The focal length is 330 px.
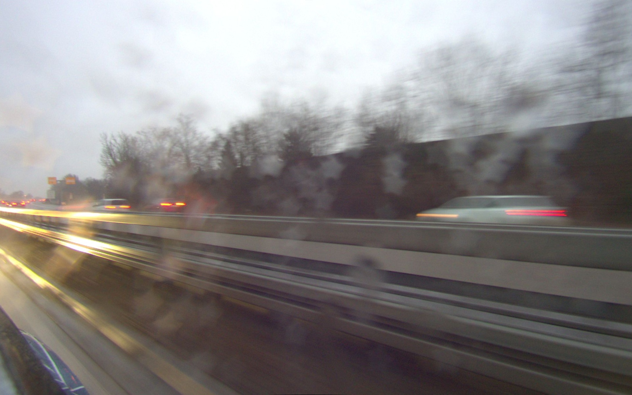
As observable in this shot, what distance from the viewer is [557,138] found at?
19195 mm

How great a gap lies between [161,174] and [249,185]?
18.5 m

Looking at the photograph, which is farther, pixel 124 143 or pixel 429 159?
pixel 124 143

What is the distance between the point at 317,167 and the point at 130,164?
154 ft

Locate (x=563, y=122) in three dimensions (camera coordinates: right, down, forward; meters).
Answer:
(14.63, -4.17, 19.03)

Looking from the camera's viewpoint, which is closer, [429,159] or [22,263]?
[22,263]

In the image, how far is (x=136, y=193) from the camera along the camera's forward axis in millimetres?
54808

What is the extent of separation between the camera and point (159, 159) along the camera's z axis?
153 feet

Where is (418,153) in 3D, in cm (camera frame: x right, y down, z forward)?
(811, -312, 2474)

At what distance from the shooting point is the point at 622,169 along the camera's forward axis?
16.6 metres

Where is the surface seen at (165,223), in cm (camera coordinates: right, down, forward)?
(-213, 39, 482)

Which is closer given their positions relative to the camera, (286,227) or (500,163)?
(286,227)

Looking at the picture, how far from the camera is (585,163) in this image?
650 inches

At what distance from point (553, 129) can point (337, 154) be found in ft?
52.1

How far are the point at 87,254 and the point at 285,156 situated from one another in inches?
923

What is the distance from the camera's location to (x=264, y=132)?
28386 mm

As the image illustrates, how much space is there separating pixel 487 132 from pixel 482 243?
59.9 feet

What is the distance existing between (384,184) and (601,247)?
764 inches

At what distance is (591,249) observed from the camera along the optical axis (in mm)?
1723

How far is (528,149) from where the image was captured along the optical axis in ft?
64.2

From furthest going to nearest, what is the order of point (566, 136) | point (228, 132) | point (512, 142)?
point (228, 132), point (512, 142), point (566, 136)

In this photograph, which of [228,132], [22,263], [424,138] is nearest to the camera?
[22,263]

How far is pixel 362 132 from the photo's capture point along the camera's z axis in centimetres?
2654
